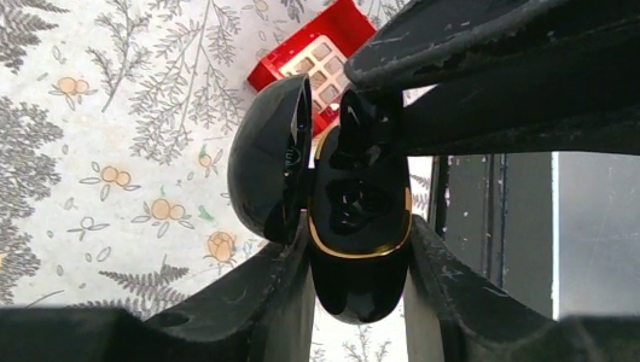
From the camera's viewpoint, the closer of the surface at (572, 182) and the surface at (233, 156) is the surface at (233, 156).
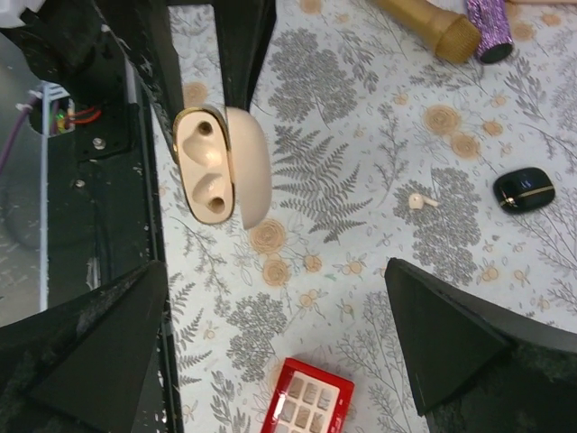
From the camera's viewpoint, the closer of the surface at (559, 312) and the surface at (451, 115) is the surface at (559, 312).
